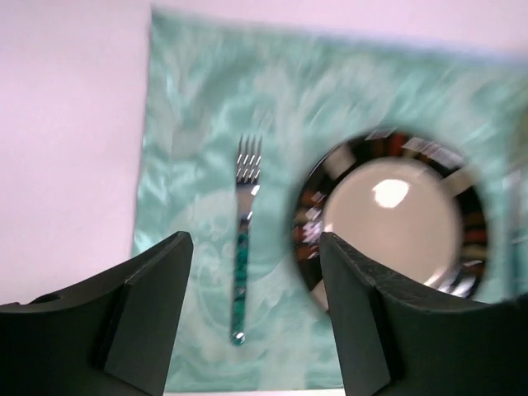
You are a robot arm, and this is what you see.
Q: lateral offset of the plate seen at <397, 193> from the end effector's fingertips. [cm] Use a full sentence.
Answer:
The sideways correction needed to align the end effector with the plate seen at <397, 193> is 15.1 cm right.
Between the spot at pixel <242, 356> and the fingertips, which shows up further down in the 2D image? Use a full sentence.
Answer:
The spot at pixel <242, 356> is further down in the 2D image.
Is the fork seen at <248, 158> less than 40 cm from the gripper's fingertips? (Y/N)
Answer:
Y
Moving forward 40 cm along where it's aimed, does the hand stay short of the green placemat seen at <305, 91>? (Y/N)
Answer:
N
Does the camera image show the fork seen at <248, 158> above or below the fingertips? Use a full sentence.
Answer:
In the camera image, the fork seen at <248, 158> is above the fingertips.
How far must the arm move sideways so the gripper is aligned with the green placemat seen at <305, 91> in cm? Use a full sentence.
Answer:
Compared with the fingertips, the green placemat seen at <305, 91> sits off to the side by 5.0 cm right.
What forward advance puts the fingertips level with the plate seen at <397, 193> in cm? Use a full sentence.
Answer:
Only counting the approach direction, the plate seen at <397, 193> is forward of the fingertip plane by 15.0 cm.
